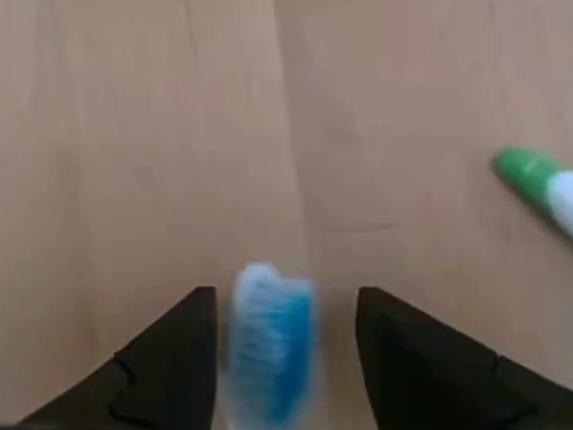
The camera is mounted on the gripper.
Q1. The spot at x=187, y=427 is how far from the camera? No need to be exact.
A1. 72 mm

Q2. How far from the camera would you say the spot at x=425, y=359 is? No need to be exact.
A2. 77 mm

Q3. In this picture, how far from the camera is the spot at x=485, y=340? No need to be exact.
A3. 118 mm

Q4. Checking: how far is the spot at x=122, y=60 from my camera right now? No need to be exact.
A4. 112 mm

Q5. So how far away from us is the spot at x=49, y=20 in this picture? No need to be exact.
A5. 110 mm

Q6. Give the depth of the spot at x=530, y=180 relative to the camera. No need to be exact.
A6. 116 mm

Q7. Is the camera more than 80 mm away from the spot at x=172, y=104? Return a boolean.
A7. True

